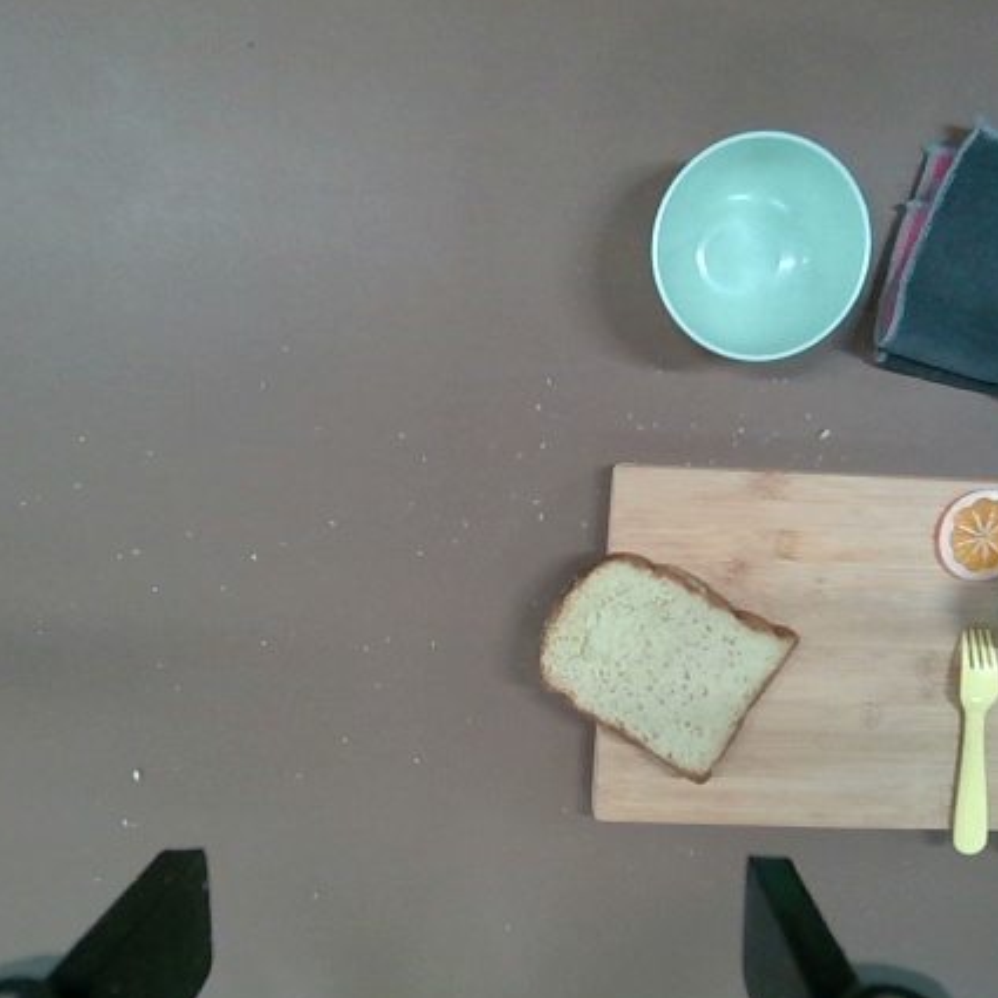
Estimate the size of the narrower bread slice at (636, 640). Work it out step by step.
Actual size ≈ 13.6 cm
Edge pixels: (564, 596), (747, 708)
Size in the image = √((747 − 564)² + (708 − 596)²) = 215 px
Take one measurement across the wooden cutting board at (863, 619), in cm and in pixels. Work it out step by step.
Actual size ≈ 23.8 cm
Edge pixels: (855, 828), (869, 478)
Size in the image = √((869 − 855)² + (828 − 478)²) = 350 px
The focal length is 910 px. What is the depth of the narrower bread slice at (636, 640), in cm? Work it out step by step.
Distance from the camera = focal length × actual size ÷ size in the image = 910 × 13.6 ÷ 215 = 57.6 cm
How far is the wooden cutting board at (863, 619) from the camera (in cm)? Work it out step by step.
Distance from the camera = focal length × actual size ÷ size in the image = 910 × 23.8 ÷ 350 = 61.9 cm
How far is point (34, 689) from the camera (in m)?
0.594
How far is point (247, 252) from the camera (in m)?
0.538
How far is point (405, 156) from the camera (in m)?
0.528
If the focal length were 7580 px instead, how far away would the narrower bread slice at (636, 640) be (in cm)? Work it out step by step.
Distance from the camera = focal length × actual size ÷ size in the image = 7580 × 13.6 ÷ 215 = 479.5 cm
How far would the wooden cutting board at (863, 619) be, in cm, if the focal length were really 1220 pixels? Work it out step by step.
Distance from the camera = focal length × actual size ÷ size in the image = 1220 × 23.8 ÷ 350 = 83.0 cm
